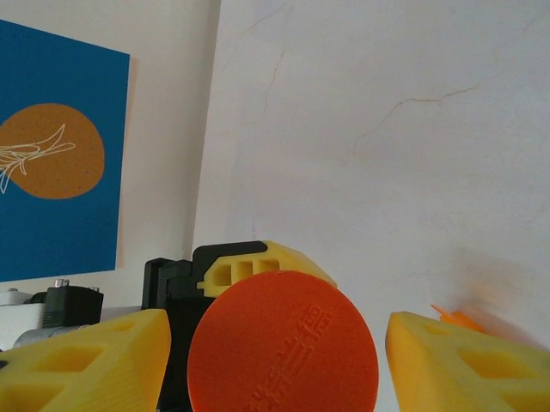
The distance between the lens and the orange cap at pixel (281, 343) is 9 cm.
